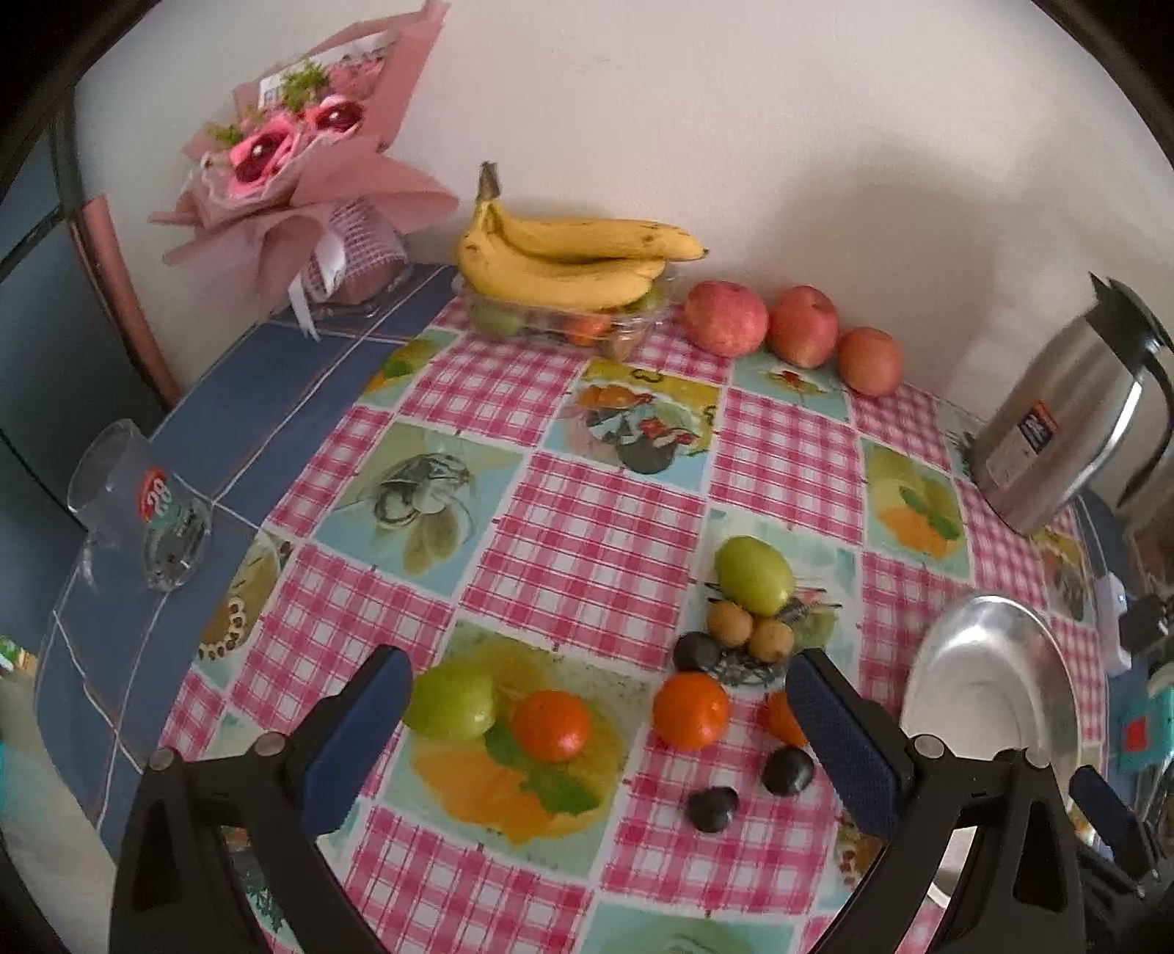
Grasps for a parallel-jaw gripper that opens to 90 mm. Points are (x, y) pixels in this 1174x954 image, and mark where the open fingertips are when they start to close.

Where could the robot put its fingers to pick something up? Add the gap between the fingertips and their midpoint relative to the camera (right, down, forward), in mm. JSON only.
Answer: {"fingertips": [[696, 850], [721, 766]], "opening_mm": 48, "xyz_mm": [58, 149, 190]}

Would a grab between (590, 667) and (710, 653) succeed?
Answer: No

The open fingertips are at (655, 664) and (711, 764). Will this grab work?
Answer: Yes

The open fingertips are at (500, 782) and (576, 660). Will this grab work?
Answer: Yes

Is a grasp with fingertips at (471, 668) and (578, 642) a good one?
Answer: No

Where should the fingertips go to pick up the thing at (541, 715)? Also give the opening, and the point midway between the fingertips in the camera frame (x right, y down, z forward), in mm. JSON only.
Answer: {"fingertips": [[497, 746], [606, 708]], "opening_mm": 59, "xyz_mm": [-22, 107, 209]}

